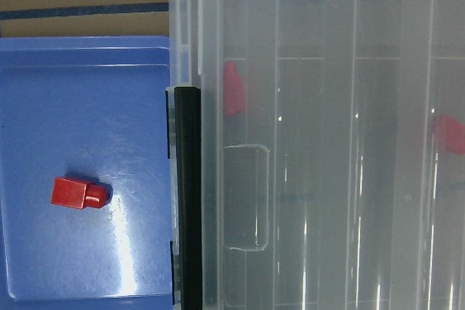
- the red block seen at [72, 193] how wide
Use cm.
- From the image, the width of the red block seen at [72, 193] is estimated at 3.3 cm.
